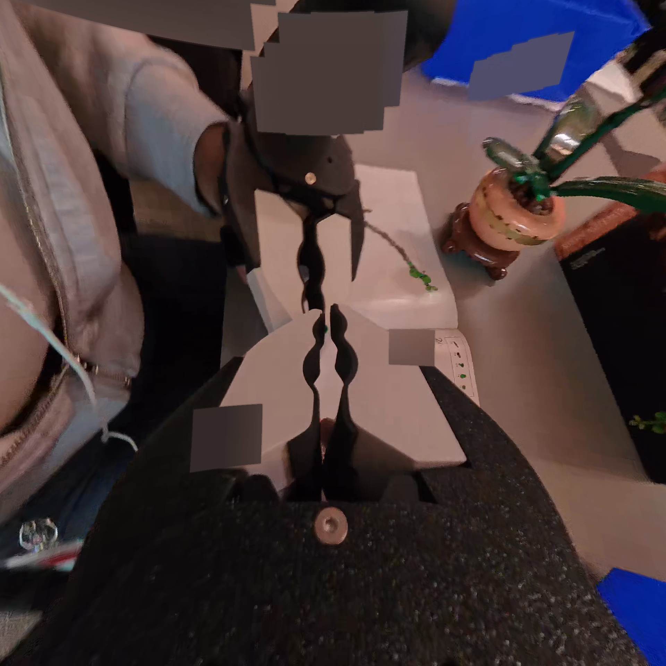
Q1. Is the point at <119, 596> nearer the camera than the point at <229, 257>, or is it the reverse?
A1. The point at <119, 596>.

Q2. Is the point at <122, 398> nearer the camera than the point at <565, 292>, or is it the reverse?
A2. The point at <122, 398>.

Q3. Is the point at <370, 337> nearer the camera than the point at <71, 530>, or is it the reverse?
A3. The point at <370, 337>.

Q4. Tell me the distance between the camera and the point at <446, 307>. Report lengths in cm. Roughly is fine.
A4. 27 centimetres.

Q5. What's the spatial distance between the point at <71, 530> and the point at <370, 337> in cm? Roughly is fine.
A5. 33 centimetres.

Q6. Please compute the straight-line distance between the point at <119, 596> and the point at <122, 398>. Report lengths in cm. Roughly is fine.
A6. 25 centimetres.

